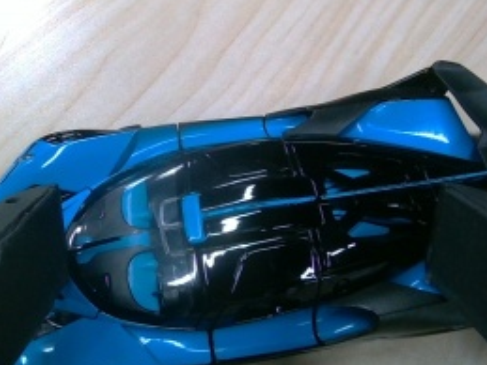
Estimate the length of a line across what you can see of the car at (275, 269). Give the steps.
True size ≈ 6.2 cm
Edges: (248, 117), (291, 352)
Apparent size = √((291 - 248)² + (352 - 117)²) = 239 px
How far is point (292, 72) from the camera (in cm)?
15.3
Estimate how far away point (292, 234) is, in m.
0.092
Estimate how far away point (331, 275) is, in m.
0.092
